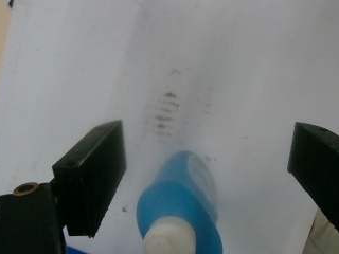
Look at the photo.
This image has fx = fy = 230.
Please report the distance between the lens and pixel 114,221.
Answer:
13.6 in
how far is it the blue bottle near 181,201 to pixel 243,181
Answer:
7.1 in
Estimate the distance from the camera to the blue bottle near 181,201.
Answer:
6.4 in
